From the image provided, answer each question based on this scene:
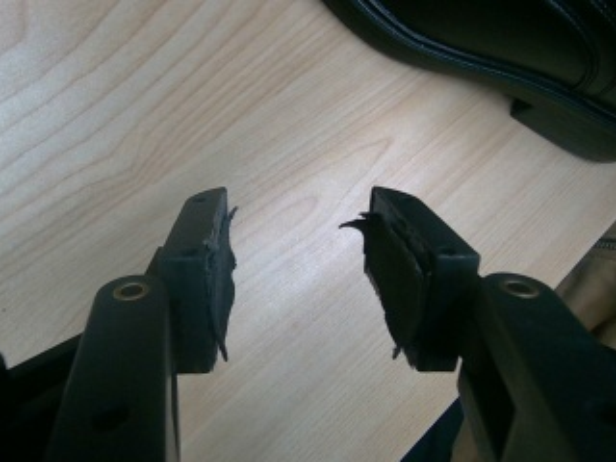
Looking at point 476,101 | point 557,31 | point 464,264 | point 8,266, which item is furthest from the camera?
point 476,101

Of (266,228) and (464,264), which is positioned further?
(266,228)

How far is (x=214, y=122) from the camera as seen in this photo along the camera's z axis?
17.6 cm

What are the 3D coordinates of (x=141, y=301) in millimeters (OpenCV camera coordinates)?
(-29, 12, 71)

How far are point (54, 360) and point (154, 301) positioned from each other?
0.76 inches

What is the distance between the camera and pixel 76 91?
0.16 metres

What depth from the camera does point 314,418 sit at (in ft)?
0.63

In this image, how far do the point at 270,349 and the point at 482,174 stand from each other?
14.3cm

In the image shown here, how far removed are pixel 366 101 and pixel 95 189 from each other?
129 mm

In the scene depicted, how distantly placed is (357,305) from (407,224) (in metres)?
0.11

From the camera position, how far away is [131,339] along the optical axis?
6.2 centimetres

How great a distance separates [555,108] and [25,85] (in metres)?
0.24

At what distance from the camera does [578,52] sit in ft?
0.60

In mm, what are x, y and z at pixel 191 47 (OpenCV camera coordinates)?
(-49, -78, 173)

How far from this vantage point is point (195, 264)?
0.08 metres

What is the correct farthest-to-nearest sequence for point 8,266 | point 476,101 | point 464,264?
point 476,101
point 8,266
point 464,264

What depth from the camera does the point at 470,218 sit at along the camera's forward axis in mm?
226

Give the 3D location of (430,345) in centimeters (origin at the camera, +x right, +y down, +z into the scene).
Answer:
(2.4, 2.3, 8.7)

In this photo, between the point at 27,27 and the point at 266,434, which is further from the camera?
the point at 266,434

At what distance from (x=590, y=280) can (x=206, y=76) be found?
0.27m

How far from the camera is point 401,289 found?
0.304 feet

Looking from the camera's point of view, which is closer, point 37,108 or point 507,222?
point 37,108

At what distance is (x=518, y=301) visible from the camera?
2.91 inches
